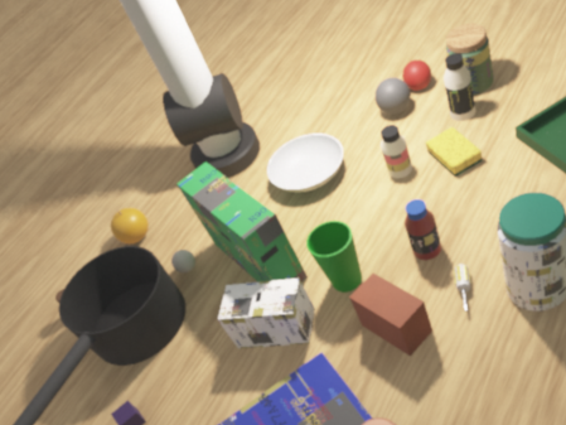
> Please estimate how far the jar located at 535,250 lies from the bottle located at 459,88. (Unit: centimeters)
Around 44.3 cm, point to point.
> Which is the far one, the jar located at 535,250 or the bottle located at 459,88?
It's the bottle.
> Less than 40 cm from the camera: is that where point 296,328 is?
no
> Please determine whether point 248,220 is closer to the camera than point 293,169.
yes
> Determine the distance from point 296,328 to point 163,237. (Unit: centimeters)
Straight line: 40.1 cm.
